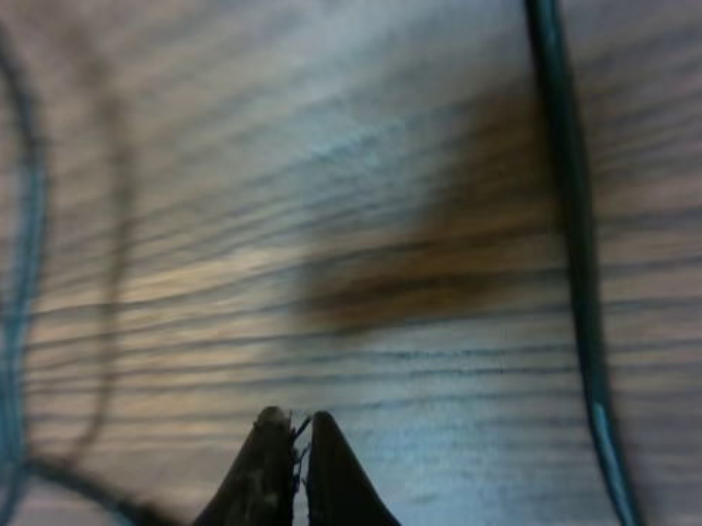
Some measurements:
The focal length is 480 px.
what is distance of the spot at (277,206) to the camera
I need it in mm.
108mm
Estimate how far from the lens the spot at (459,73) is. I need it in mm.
93mm
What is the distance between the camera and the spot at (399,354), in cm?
11.5cm
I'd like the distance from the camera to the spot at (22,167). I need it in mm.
117mm
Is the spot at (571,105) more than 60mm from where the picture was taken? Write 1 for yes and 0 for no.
1
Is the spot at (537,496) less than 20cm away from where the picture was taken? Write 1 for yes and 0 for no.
1
